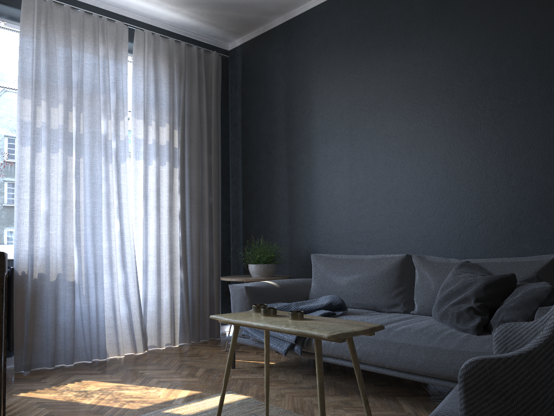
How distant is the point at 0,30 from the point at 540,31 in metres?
3.89

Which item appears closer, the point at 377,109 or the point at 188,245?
the point at 377,109

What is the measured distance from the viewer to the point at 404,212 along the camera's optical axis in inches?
137

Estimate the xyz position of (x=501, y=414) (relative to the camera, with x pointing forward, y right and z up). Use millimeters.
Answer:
(1138, 532, -470)

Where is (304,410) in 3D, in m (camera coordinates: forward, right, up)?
(2.51, 0.15, -1.02)

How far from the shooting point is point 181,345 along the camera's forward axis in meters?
4.26

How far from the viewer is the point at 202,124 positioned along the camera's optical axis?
4578 mm

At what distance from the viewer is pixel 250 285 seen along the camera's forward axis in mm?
3418

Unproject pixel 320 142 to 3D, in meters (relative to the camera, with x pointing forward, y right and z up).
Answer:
(4.09, 0.37, 0.62)

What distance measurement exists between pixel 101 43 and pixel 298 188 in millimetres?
2036

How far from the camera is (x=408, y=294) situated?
10.2ft

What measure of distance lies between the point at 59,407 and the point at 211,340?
75.4 inches

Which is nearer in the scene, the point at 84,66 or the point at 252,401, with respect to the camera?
the point at 252,401

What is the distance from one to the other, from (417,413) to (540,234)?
1270 millimetres

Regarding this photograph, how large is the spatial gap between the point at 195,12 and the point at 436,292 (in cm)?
324

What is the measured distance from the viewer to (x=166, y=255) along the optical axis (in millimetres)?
4262

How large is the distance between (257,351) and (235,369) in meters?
0.59

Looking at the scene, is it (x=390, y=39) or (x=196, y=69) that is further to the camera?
(x=196, y=69)

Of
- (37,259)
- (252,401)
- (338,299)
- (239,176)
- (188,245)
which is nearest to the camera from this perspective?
(252,401)

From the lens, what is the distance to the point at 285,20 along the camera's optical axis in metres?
4.46

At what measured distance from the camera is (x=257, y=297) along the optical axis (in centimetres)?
340

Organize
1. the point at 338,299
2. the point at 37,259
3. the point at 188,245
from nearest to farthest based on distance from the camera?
the point at 338,299 < the point at 37,259 < the point at 188,245

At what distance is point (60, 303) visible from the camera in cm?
362
